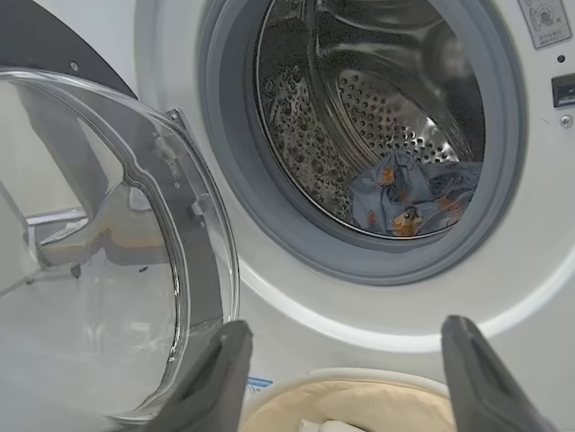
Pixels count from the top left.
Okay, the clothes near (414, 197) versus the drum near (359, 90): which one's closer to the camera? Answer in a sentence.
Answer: Of the two, the clothes near (414, 197) and the drum near (359, 90), the one nearest the camera is the clothes.
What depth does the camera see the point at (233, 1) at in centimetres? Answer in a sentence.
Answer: From the look of it, the point at (233, 1) is 46.0 cm from the camera.
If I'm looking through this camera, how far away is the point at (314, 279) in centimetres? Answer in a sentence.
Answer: The z-distance from the camera to the point at (314, 279) is 58.7 cm.
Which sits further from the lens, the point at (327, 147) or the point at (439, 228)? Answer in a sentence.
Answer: Between the point at (327, 147) and the point at (439, 228), the one that lies farther from the camera is the point at (327, 147).
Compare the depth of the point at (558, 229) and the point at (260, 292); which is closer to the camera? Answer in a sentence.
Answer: Between the point at (558, 229) and the point at (260, 292), the one closer to the camera is the point at (558, 229).
